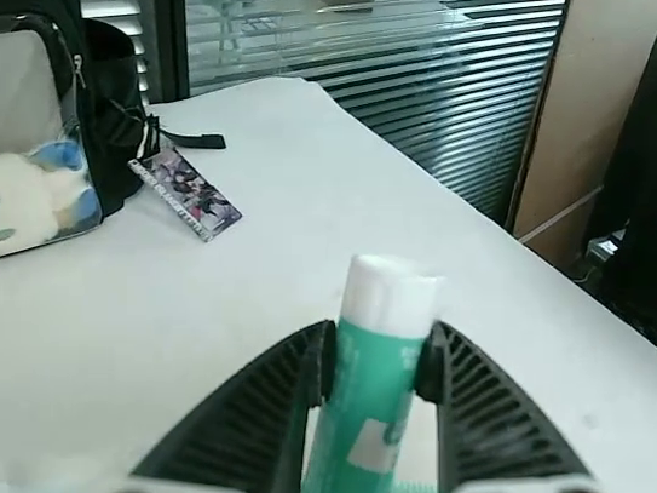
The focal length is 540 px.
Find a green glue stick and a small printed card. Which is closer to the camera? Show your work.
Green glue stick: at (361, 429), depth ≈ 13.4 cm
Small printed card: at (185, 191), depth ≈ 50.0 cm
Comparison: 13.4 < 50.0
Closer: green glue stick
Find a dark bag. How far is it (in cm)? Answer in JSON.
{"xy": [111, 89], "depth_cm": 45.0}
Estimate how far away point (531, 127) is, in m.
1.23
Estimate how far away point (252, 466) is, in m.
0.09
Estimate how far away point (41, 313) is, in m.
0.40
